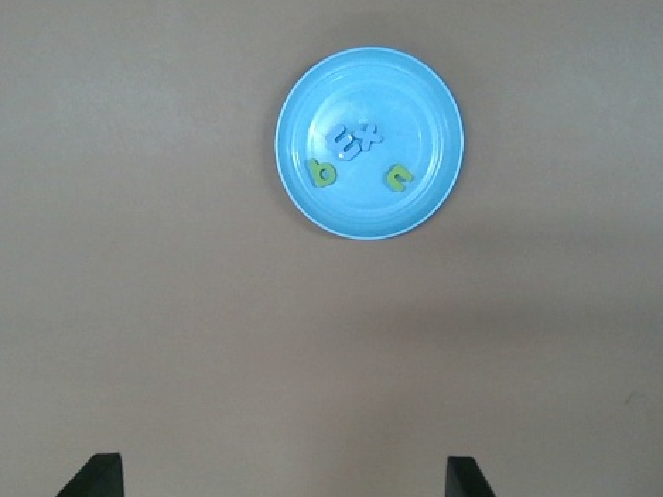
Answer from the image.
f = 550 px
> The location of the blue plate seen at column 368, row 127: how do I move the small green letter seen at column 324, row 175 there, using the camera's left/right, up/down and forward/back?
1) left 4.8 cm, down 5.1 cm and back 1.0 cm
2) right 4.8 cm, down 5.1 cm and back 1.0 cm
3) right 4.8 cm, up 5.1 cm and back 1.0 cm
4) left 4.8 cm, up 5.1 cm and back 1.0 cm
3
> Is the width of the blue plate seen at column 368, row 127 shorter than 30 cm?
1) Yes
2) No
1
